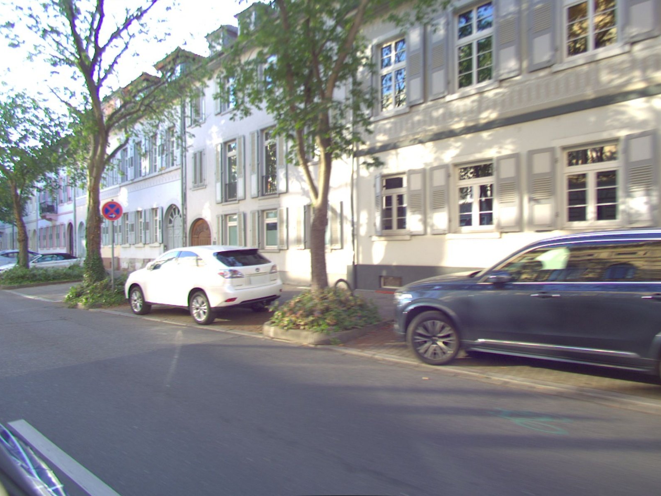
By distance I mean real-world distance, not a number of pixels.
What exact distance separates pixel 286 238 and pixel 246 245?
2609 mm

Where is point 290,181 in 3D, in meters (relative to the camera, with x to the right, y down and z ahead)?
(-1.46, -2.36, 15.18)

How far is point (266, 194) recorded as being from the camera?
16.9m

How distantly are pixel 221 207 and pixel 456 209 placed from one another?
11.4 metres

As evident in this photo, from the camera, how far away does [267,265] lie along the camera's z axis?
9698 mm

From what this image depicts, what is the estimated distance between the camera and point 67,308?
1277 centimetres

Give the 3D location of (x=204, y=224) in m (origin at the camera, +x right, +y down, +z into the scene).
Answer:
(-6.00, -1.12, 19.99)

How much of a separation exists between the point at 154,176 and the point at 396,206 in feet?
55.2

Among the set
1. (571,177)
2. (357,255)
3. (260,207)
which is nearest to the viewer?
(571,177)

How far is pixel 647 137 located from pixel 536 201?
227cm

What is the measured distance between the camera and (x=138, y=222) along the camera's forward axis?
25780 millimetres

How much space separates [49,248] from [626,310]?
48.9 meters

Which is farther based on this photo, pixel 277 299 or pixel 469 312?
pixel 277 299

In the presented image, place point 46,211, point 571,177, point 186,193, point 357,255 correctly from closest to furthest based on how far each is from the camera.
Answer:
1. point 571,177
2. point 357,255
3. point 186,193
4. point 46,211

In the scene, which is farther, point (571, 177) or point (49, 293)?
point (49, 293)

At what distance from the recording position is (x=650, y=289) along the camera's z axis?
415cm

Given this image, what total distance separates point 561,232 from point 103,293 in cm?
1292

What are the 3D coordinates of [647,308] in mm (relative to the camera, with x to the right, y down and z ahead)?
(3263, 599, 4101)

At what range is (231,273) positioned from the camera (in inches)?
348

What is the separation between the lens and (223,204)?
60.5ft

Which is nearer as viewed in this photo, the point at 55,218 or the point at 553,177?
the point at 553,177

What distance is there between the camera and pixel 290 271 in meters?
15.1

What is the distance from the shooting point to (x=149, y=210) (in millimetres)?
24246
